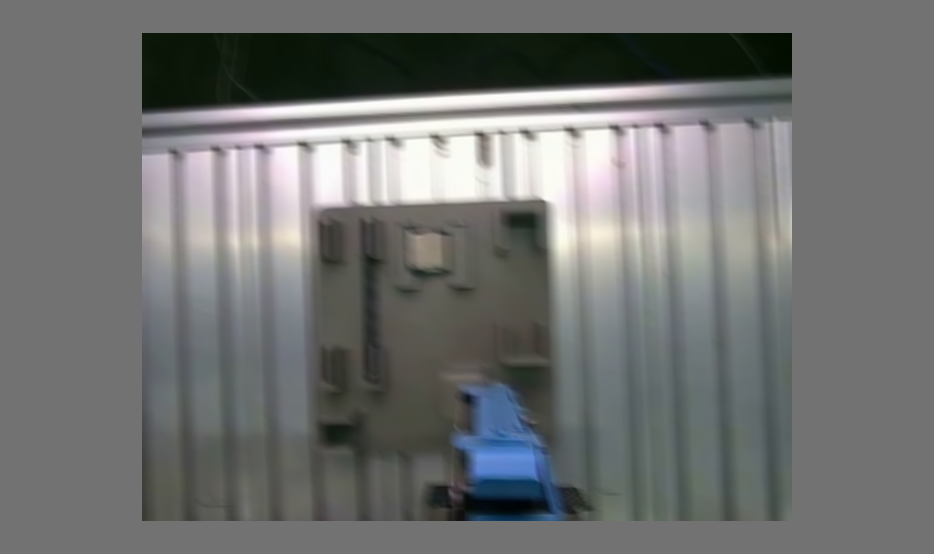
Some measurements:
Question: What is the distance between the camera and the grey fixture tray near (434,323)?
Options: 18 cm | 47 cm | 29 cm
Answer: 47 cm

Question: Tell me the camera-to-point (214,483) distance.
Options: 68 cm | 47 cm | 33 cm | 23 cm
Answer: 47 cm

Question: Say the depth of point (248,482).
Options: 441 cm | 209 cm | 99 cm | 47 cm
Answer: 47 cm

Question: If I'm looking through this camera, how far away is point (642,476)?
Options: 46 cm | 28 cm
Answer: 46 cm

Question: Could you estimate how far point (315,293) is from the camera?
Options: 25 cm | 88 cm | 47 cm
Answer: 47 cm

